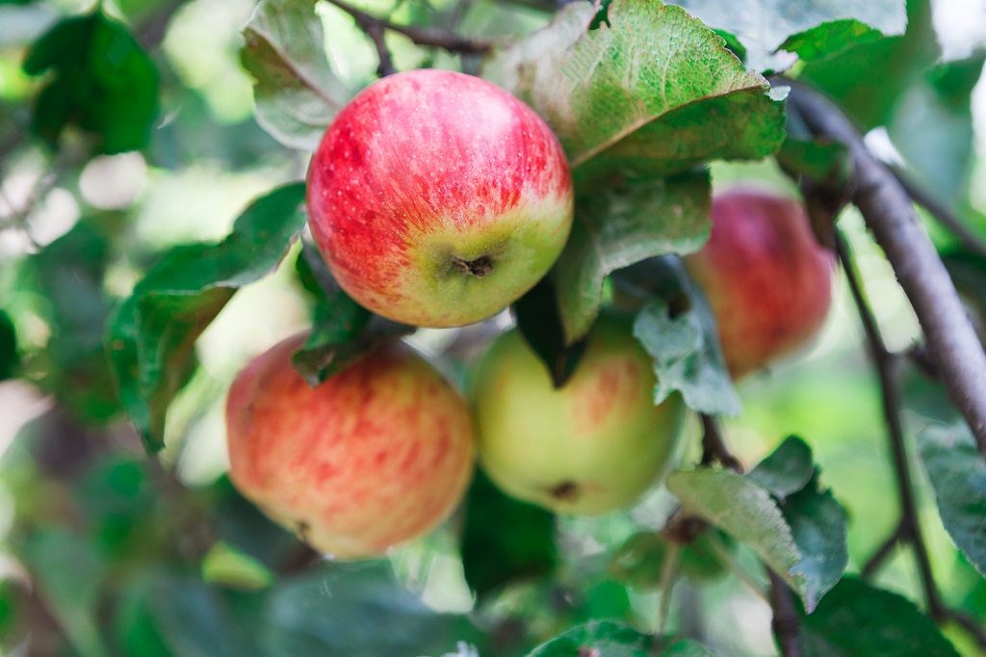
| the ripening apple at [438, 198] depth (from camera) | 12.8 inches |
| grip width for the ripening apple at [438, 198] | 2.7 inches |
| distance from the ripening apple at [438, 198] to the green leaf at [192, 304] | 3.4 inches |
